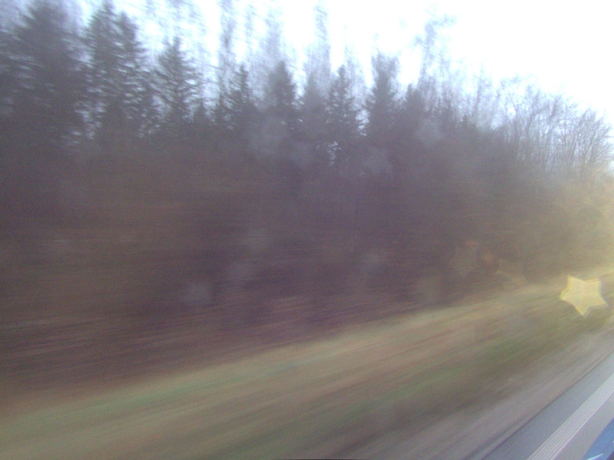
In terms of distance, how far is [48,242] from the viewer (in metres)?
6.42

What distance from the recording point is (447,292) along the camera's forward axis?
488 inches

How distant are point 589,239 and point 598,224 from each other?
536 centimetres

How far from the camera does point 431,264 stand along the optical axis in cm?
1126

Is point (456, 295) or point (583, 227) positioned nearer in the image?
point (456, 295)

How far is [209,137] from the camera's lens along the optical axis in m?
8.01

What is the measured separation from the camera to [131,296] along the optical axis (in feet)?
26.4

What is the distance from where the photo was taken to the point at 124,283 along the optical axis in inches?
258

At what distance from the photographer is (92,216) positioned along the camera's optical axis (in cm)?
594

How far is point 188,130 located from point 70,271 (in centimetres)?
289

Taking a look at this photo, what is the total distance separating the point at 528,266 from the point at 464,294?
5.07 m

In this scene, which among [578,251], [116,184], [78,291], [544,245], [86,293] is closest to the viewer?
[78,291]

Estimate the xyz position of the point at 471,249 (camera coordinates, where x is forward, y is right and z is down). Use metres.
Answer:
(12.63, 5.56, 0.63)

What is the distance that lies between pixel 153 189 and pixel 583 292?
928 centimetres

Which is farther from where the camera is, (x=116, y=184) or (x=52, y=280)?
(x=116, y=184)

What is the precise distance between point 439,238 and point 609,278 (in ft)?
15.6

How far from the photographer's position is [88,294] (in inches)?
210

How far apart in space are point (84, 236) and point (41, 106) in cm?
218

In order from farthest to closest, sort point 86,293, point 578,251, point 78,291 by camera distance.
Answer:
point 578,251, point 86,293, point 78,291

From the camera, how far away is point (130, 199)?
5.71 meters

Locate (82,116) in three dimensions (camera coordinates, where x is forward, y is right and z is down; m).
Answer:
(6.98, -4.01, -1.96)

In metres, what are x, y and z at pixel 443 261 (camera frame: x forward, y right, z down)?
(12.19, 4.44, 0.97)

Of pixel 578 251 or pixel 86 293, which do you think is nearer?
pixel 86 293
